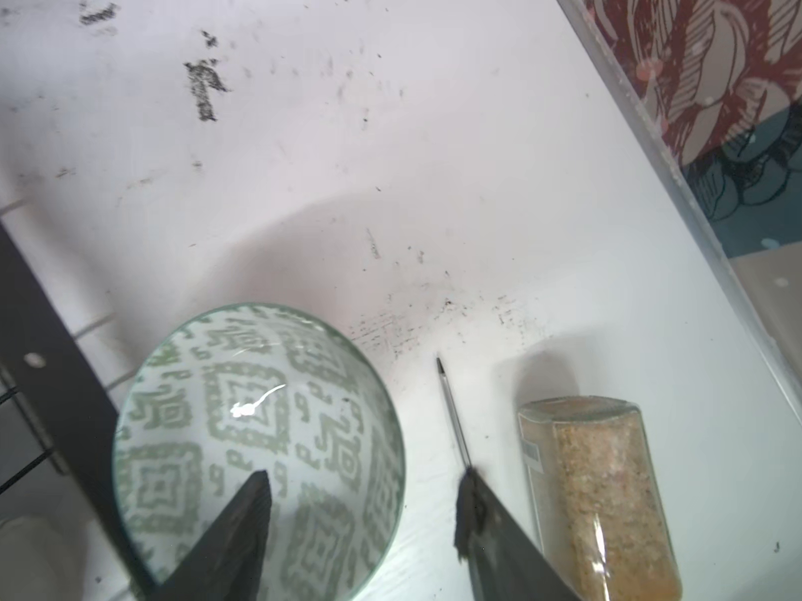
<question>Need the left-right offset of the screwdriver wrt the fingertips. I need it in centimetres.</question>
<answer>Lining my fingers up with the screwdriver takes a sideways move of 5.7 centimetres right.</answer>
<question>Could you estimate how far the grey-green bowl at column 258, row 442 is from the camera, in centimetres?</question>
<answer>In this image, the depth of the grey-green bowl is roughly 17.8 centimetres.</answer>
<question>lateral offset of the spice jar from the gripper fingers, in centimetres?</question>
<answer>The TCP must translate sideways to align with the spice jar, by 11.5 centimetres right.</answer>
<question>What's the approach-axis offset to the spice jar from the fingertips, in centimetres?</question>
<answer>The approach depth from the fingertips to the spice jar is about 4.3 centimetres.</answer>
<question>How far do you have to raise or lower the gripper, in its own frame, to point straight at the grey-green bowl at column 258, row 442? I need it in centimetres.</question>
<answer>In the tool frame, the vertical correction needed to align with the grey-green bowl at column 258, row 442 is 5.7 centimetres down.</answer>
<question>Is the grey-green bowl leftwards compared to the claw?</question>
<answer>yes</answer>
